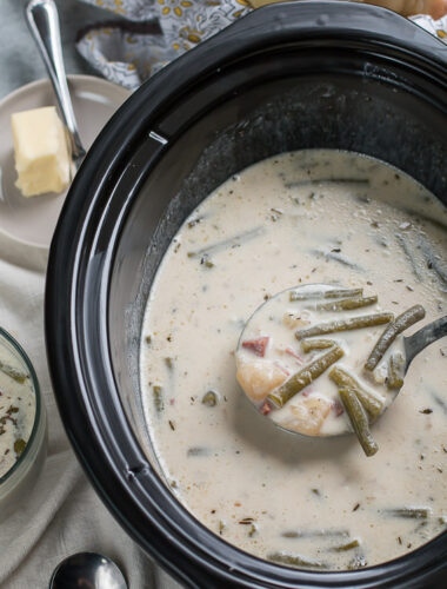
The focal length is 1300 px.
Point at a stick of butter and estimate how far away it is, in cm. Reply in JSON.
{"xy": [40, 151], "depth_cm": 76.9}
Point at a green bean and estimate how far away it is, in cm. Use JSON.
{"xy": [345, 325], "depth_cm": 66.1}
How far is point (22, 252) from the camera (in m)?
0.762
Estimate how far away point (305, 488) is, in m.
0.650
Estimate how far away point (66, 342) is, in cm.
60.2
